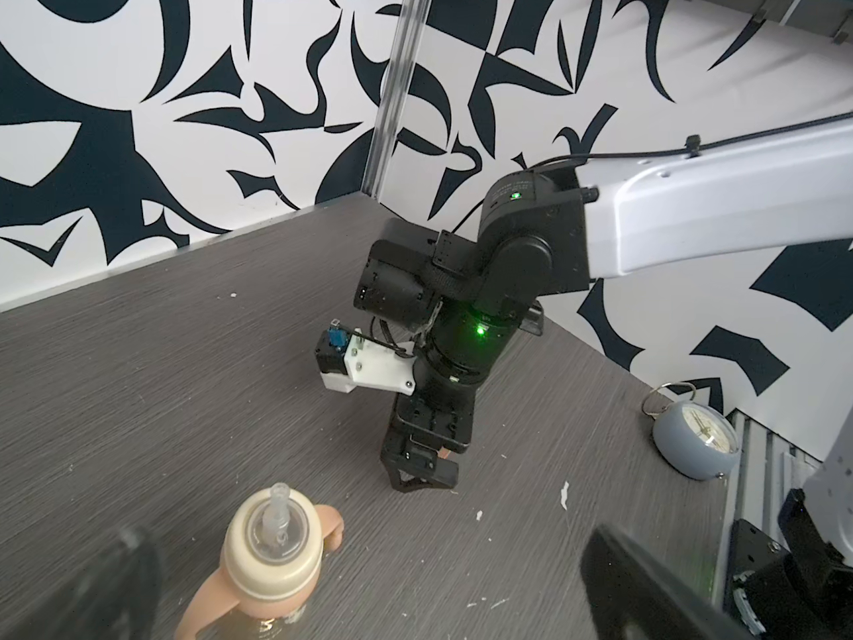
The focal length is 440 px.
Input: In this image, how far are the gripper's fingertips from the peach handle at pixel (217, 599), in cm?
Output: 21.9 cm
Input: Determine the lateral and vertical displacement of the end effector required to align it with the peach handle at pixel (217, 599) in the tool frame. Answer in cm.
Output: 8.7 cm left, 17.7 cm down
